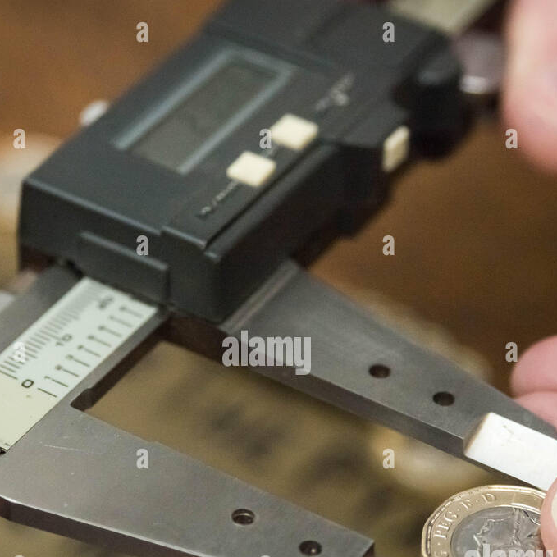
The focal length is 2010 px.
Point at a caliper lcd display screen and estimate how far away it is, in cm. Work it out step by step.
Location: (206, 113)
Endpoints: (148, 157), (267, 65)
Size in the image = √((267 − 148)² + (157 − 65)²) = 150 px
True size ≈ 2.3 cm
Depth = focal length × true size ÷ size in the image = 2010 × 2.3 ÷ 150 = 30.8 cm
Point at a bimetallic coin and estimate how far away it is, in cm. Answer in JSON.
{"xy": [499, 556], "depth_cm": 27.0}
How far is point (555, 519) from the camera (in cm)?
26.4
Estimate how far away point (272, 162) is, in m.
0.30
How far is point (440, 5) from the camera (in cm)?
34.6
